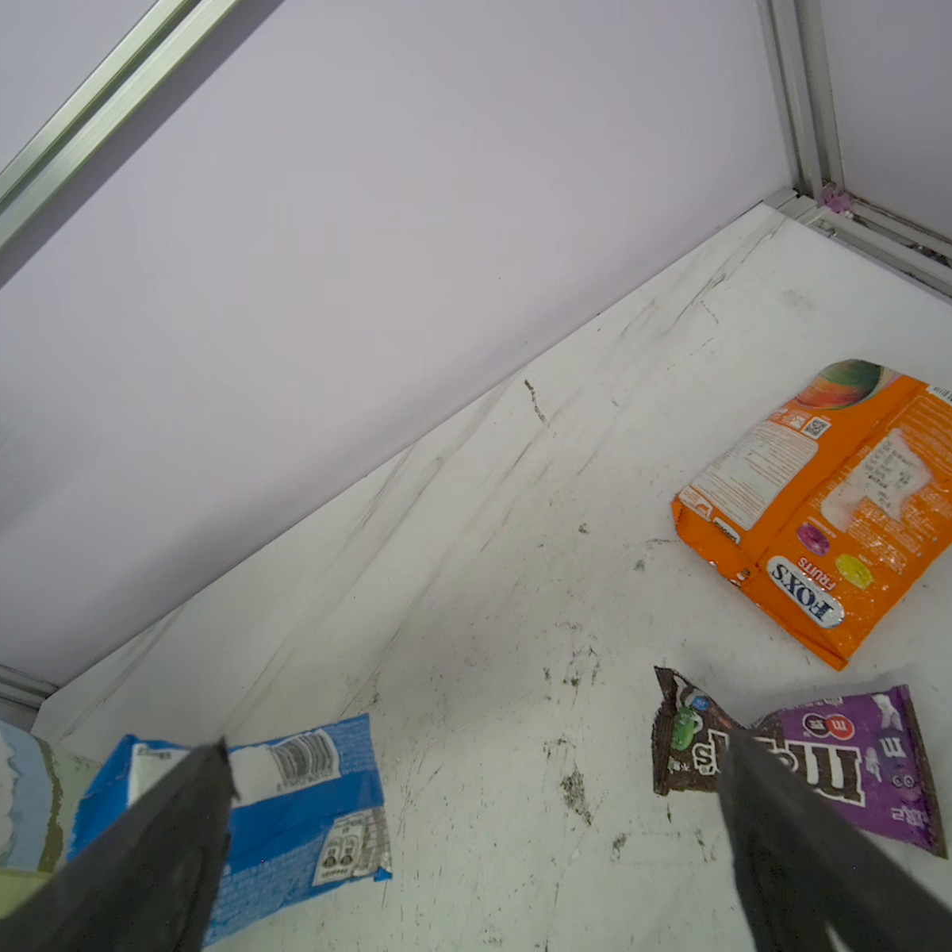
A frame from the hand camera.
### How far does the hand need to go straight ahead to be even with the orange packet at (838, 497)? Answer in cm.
18.7cm.

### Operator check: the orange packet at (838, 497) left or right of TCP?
Easy: right.

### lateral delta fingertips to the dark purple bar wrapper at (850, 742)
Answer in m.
Estimate: 0.175m to the right.

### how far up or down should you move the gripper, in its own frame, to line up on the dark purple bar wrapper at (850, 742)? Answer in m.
Go 0.129m down.

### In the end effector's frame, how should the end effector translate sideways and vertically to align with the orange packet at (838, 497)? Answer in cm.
Move the gripper 20.5cm to the right and 6.1cm down.

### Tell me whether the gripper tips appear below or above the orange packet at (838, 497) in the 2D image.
The gripper tips appear below the orange packet at (838, 497) in the 2D image.

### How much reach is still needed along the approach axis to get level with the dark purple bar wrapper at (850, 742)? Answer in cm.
Looks like 9.9cm.

